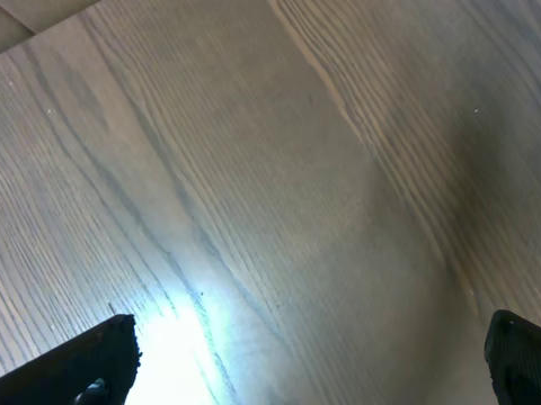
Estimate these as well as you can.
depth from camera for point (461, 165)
38.5cm
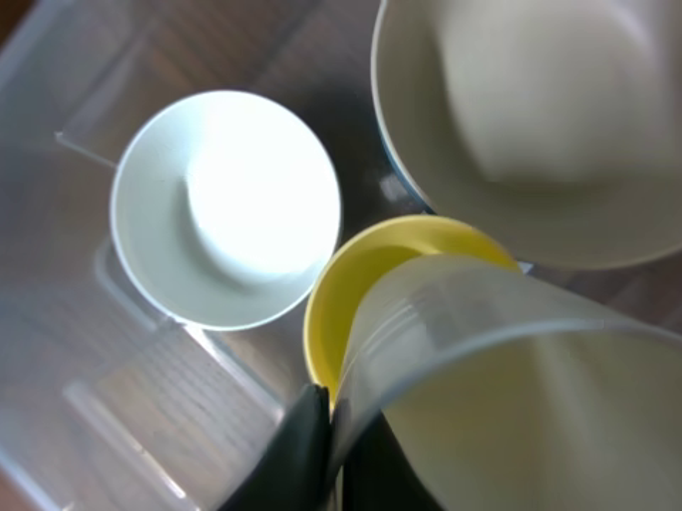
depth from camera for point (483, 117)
25.6cm
